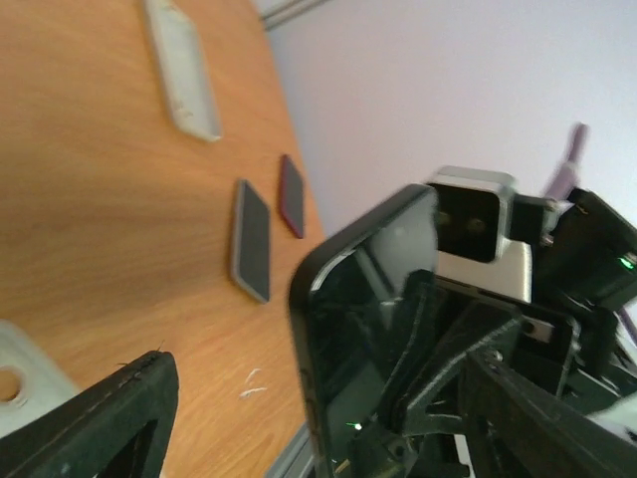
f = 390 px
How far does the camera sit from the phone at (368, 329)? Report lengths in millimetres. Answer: That's 117 millimetres.
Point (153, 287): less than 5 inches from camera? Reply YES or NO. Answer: NO
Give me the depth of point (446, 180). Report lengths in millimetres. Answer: 194 millimetres from the camera.
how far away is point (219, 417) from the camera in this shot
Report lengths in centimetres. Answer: I'd estimate 31.9 centimetres.
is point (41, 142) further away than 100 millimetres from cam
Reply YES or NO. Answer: YES
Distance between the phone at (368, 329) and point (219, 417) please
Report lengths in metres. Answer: Roughly 0.254 metres in a straight line.
